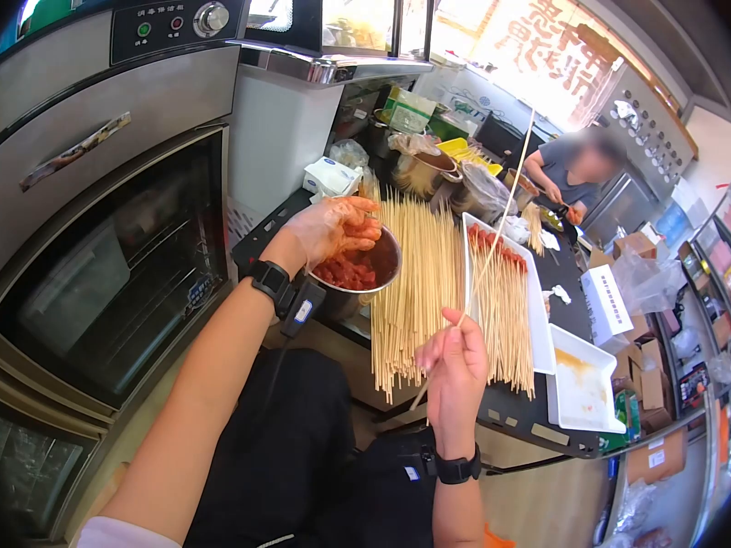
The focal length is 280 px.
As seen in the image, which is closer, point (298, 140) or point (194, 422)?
point (194, 422)

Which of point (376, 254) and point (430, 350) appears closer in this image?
point (430, 350)

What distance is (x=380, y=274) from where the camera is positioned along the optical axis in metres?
0.466

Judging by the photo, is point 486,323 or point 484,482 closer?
point 486,323

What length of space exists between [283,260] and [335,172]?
0.346 meters

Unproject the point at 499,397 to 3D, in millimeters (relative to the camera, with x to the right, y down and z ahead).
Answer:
(249, 228, 442)

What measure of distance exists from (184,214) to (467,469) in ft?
2.451

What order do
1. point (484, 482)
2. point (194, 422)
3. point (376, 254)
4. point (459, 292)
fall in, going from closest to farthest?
point (194, 422) → point (376, 254) → point (459, 292) → point (484, 482)

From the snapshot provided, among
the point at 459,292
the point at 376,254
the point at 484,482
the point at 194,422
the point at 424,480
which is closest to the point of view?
the point at 194,422

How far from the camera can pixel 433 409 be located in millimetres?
265

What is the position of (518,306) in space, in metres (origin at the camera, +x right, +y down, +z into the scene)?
(0.339, 0.071, 0.557)

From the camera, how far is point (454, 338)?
0.865 ft

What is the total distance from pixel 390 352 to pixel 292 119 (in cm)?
42.1

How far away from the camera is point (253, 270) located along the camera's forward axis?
0.937 feet

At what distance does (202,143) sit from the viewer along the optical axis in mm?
412

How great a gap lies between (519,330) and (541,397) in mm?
159

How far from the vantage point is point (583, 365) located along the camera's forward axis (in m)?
0.561

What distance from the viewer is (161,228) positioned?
1.718ft

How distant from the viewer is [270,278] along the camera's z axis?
0.290m

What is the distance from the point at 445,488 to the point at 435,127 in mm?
1260

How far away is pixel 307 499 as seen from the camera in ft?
1.041

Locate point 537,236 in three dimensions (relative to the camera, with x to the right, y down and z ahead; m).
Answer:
(0.631, -0.137, 0.888)

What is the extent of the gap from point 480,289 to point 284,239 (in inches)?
16.34
